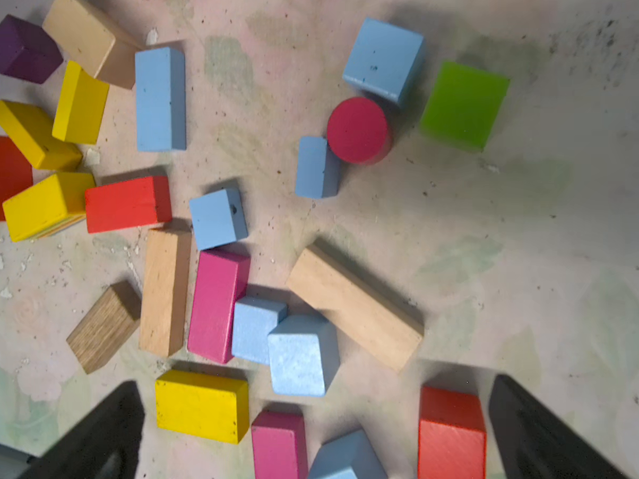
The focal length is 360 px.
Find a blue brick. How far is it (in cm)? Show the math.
Pixel: (385, 60)
Edge pixels: (353, 47), (417, 73)
Apparent size = √((417 − 353)² + (73 − 47)²) = 69 px
Actual size ≈ 3.2 cm
Depth = focal length × actual size ÷ apparent size = 360 × 3.2 ÷ 69 = 16.7 cm
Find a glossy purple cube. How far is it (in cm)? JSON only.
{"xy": [24, 49], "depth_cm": 25.0}
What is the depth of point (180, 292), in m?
0.236
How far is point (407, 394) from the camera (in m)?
0.198
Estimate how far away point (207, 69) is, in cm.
23.6
